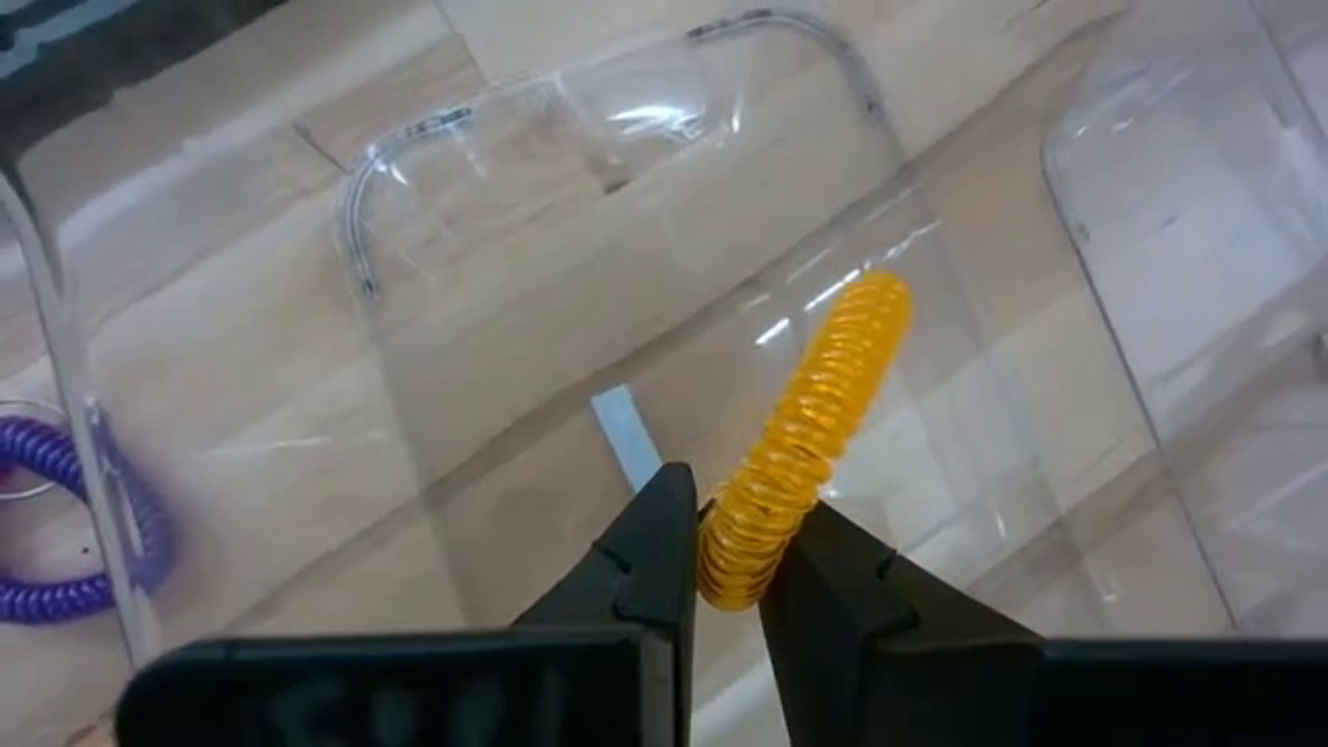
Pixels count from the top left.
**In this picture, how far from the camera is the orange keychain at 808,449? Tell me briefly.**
It's 8.5 cm away.

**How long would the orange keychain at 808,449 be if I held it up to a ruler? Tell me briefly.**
It's 5.1 cm long.

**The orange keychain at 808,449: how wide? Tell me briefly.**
It measures about 1.0 cm.

